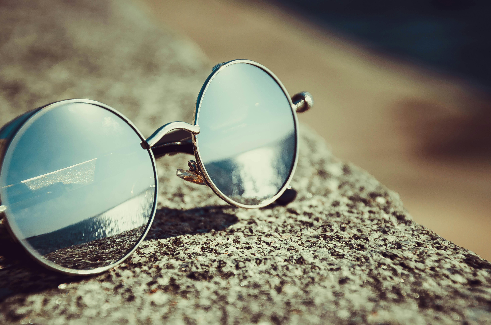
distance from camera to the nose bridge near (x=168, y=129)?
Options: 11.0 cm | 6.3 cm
11.0 cm
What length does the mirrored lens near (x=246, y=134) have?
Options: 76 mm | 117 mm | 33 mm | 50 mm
50 mm
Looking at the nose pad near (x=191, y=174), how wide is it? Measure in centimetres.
0.6 cm.
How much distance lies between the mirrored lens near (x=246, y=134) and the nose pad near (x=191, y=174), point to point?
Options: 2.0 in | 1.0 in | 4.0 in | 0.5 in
1.0 in
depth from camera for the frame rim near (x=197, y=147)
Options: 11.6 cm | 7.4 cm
11.6 cm
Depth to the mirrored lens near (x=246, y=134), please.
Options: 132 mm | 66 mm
132 mm
